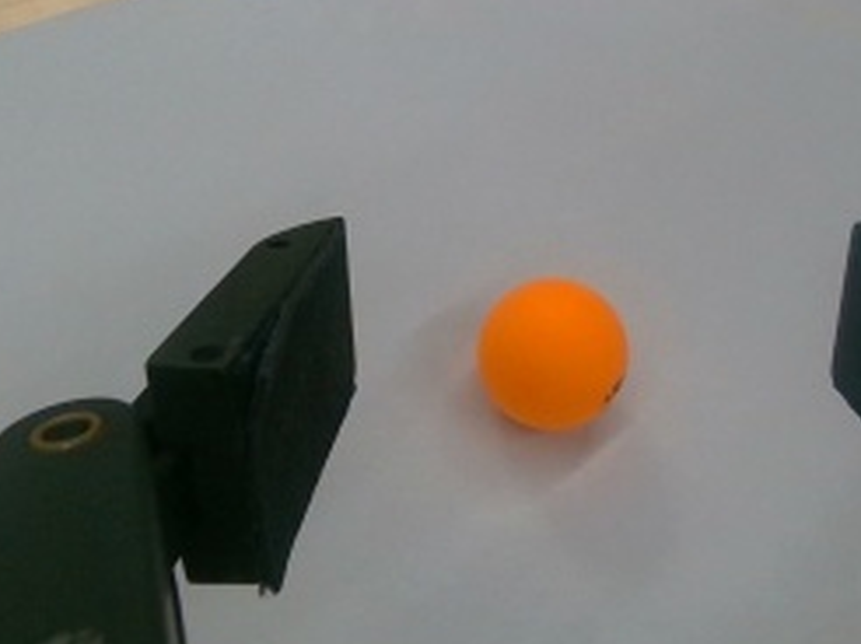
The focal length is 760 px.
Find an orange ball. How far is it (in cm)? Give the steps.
Position in the image: (551, 344)
Opposite edges: (477, 355), (624, 355)
Size in pixels = 624 - 477 = 147 px
Physical size ~ 3.8 cm
Distance from the camera = focal length * physical size / size in pixels = 760 * 3.8 / 147 = 19.6 cm
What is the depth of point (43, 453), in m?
0.06
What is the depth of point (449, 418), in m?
0.21
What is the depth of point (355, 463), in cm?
19.8
